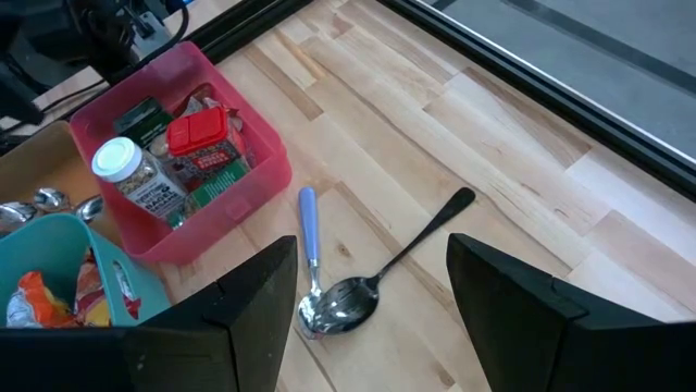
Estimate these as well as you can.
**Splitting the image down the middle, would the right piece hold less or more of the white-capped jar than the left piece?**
less

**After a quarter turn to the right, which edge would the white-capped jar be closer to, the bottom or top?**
top

